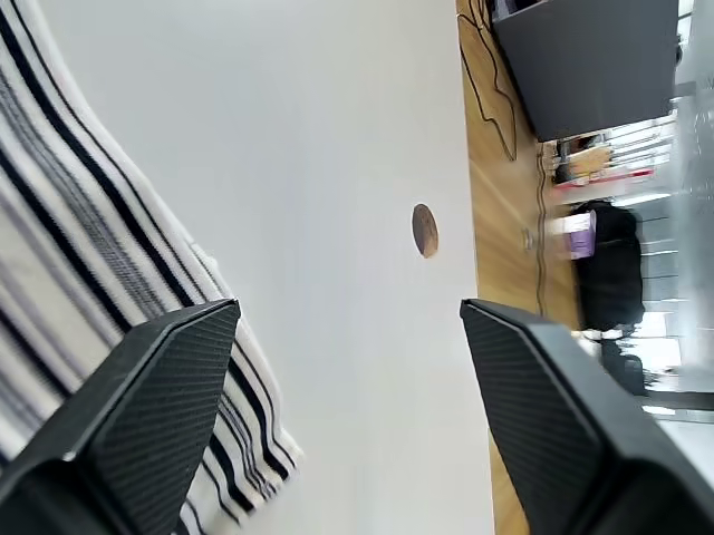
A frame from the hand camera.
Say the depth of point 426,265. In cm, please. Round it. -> Roughly 29 cm.
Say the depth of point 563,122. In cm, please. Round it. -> Roughly 70 cm.
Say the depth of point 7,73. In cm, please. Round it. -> Roughly 9 cm.
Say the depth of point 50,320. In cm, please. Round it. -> Roughly 9 cm.
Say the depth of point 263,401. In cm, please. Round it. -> Roughly 14 cm.
